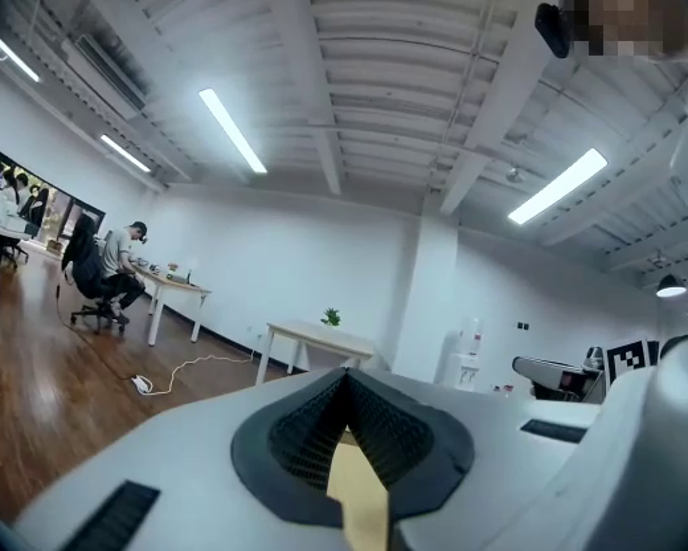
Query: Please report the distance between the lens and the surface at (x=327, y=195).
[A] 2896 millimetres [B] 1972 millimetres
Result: [A] 2896 millimetres
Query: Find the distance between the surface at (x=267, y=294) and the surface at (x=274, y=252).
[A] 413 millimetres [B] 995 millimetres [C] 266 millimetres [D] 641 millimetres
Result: [D] 641 millimetres
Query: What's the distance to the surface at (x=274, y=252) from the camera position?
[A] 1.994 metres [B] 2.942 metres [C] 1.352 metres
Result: [B] 2.942 metres
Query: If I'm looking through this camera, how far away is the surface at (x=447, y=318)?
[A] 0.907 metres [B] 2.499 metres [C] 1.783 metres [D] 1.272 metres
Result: [B] 2.499 metres
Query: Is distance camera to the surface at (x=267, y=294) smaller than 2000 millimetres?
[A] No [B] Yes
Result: [A] No
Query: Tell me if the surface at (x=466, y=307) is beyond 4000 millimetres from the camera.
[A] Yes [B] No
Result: [B] No
